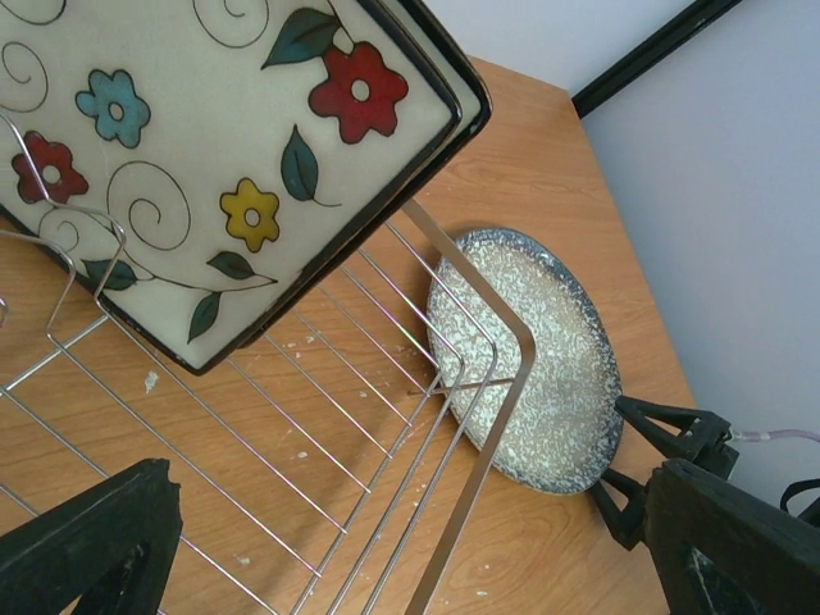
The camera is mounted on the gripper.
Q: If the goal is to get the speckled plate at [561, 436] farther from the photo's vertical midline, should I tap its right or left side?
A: left
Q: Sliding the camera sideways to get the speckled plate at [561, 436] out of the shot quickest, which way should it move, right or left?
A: left
